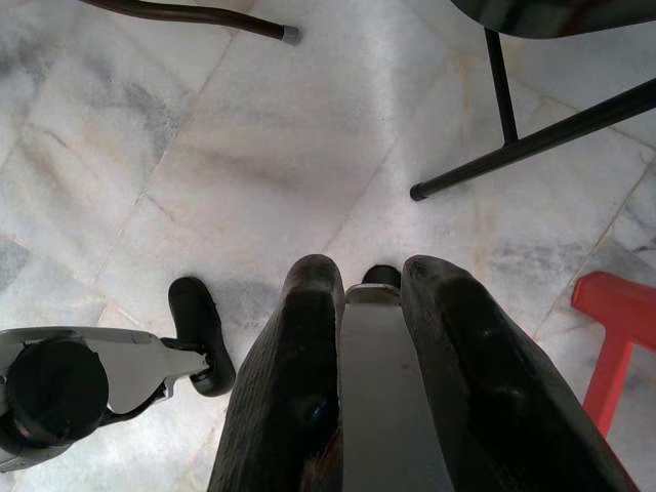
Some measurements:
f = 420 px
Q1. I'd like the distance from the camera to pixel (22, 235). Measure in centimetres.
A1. Pixel (22, 235) has a depth from the camera of 74.3 cm.

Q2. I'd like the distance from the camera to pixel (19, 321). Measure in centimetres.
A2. Pixel (19, 321) has a depth from the camera of 73.8 cm.

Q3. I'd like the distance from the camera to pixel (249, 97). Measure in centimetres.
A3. Pixel (249, 97) has a depth from the camera of 67.8 cm.

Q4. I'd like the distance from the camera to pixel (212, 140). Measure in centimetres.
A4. Pixel (212, 140) has a depth from the camera of 68.6 cm.

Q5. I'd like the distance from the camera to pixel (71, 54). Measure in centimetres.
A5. Pixel (71, 54) has a depth from the camera of 73.8 cm.

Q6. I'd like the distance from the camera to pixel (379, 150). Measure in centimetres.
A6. Pixel (379, 150) has a depth from the camera of 64.5 cm.

